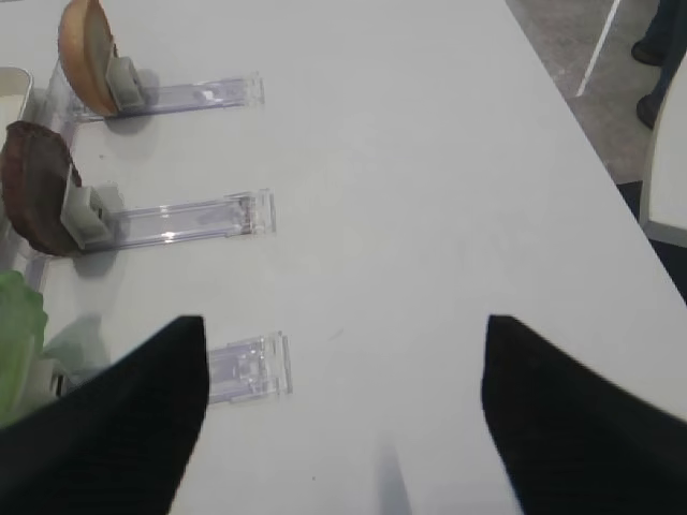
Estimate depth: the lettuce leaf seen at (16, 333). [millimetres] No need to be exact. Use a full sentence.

The lettuce leaf seen at (16, 333) is at a depth of 291 millimeters.

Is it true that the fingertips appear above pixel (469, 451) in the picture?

Yes.

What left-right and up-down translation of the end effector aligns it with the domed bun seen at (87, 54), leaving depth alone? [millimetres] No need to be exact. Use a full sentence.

The alignment correction needed for the domed bun seen at (87, 54) in the gripper's frame is 197 millimeters left and 52 millimeters up.

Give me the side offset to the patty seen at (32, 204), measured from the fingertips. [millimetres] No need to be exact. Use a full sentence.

To line the gripper up with the patty seen at (32, 204), it needs to move 190 millimeters left.

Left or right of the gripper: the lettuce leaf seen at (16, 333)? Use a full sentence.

Measured against the claw, the lettuce leaf seen at (16, 333) lies left.

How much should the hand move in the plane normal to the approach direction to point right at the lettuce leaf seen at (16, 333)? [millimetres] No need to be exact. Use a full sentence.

Aligning the claw with the lettuce leaf seen at (16, 333) in the end effector's frame takes 180 millimeters left and 86 millimeters down.

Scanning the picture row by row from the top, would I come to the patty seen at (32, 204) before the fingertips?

Yes.

